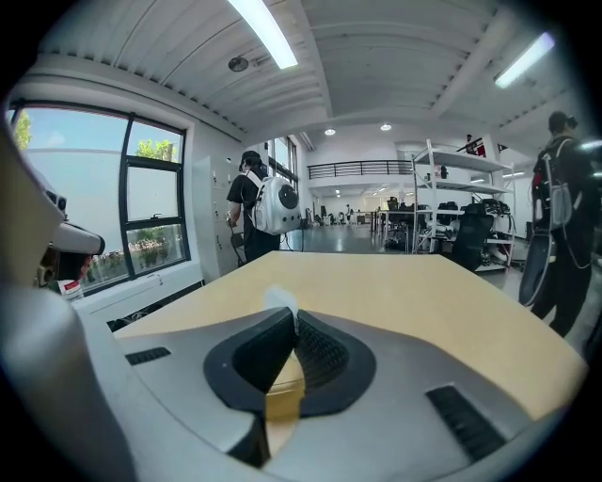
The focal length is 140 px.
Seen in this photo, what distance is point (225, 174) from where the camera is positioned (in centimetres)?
175.3

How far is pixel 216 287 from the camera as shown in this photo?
16.89 inches

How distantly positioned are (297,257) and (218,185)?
1643 mm

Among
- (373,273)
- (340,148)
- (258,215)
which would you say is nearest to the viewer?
(373,273)

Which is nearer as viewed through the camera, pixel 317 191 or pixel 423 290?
pixel 423 290

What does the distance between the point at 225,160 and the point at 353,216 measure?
4.102 meters

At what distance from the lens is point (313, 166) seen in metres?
4.764

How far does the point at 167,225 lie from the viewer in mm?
1647

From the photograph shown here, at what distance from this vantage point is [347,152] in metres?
4.459

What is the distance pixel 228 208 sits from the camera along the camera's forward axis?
186.1 cm

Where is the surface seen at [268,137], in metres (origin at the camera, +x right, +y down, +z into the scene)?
(-0.591, -1.944, 2.328)

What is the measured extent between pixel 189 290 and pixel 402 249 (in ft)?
11.106

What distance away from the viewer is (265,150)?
3255 millimetres

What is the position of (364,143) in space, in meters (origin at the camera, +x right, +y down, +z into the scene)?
(2.293, -3.433, 4.220)

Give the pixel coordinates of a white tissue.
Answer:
[278,299]

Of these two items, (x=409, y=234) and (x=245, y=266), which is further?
(x=409, y=234)

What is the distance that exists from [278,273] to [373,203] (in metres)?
4.982

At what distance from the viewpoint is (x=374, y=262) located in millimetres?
589
